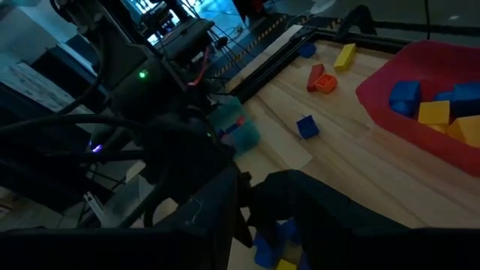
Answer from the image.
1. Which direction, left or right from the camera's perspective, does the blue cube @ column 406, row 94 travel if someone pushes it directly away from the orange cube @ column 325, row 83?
right
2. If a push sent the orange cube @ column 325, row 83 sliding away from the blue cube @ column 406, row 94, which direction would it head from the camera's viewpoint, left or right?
left
